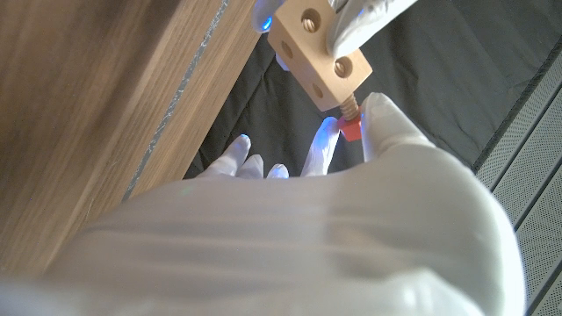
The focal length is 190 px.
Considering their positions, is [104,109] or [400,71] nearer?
[104,109]

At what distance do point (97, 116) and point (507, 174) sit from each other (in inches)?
62.47

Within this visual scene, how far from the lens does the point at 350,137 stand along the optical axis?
0.454 ft

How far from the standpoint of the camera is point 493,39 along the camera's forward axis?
60.9 centimetres

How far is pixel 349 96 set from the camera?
0.400ft

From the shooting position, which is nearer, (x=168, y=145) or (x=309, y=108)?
(x=168, y=145)

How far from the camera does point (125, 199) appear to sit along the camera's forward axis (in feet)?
0.953

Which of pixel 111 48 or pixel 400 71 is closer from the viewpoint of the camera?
pixel 111 48

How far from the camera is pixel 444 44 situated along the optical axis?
590 millimetres

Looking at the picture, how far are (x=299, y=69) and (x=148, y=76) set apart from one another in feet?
0.546

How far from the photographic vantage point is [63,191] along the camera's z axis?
0.572 ft

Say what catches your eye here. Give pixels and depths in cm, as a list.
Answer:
- small red-headed brass screw (349, 123): 13.3 cm
- pale rectangular wooden block (317, 53): 11.3 cm

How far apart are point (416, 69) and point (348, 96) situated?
0.635 metres

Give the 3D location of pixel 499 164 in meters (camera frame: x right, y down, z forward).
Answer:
(1.112, 0.000, 1.010)

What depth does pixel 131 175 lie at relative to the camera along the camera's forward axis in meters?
0.268

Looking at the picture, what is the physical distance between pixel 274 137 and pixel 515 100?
818 millimetres

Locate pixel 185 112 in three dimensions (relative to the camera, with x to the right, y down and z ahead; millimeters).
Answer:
(-165, -80, 327)

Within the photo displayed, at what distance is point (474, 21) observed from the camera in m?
0.593
